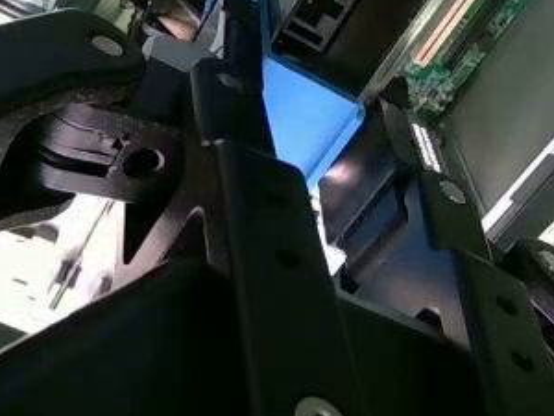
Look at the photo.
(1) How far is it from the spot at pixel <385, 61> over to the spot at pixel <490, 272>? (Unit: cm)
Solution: The distance is about 6.0 cm.
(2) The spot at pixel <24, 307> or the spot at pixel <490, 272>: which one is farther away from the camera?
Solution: It would be the spot at pixel <24, 307>.
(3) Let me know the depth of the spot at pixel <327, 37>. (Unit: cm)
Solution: It's roughly 14.7 cm from the lens.
